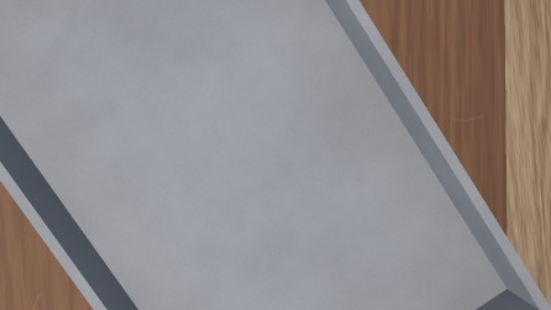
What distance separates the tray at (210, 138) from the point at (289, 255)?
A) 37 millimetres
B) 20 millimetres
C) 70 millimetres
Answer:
C) 70 millimetres
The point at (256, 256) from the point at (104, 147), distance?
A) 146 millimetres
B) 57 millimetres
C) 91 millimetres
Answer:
C) 91 millimetres
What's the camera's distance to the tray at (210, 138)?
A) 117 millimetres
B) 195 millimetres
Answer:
B) 195 millimetres
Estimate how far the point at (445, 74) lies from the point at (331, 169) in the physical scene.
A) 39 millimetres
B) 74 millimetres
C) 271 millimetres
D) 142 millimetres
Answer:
B) 74 millimetres
